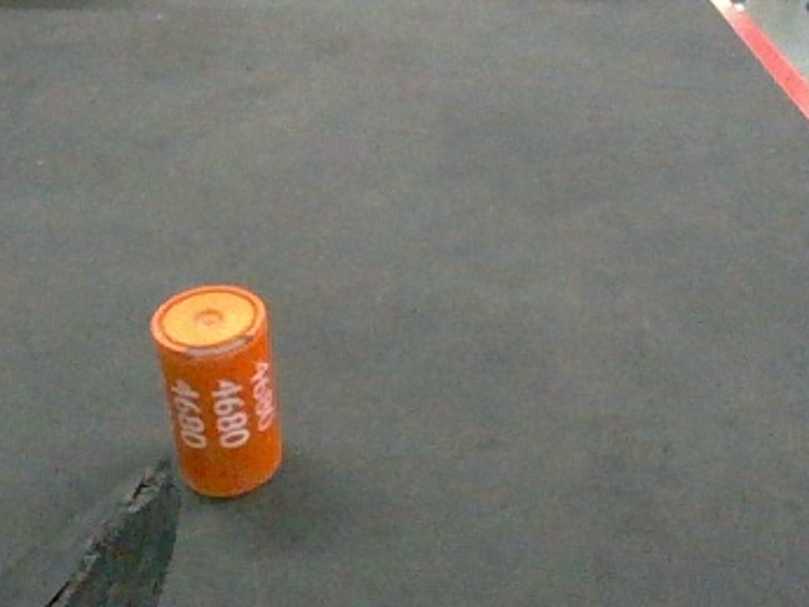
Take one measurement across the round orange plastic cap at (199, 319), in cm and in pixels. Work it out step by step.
True size ≈ 4.3 cm
Opposite edges: (153, 319), (261, 319)
Size in the image = 261 − 153 = 108 px
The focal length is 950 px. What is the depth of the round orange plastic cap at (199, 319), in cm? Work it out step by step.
Distance from the camera = focal length × true size ÷ size in the image = 950 × 4.3 ÷ 108 = 37.8 cm
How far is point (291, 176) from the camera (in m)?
0.70
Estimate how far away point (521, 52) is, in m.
0.97
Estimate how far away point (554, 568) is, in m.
0.38
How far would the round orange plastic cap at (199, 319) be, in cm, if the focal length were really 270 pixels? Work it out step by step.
Distance from the camera = focal length × true size ÷ size in the image = 270 × 4.3 ÷ 108 = 10.8 cm
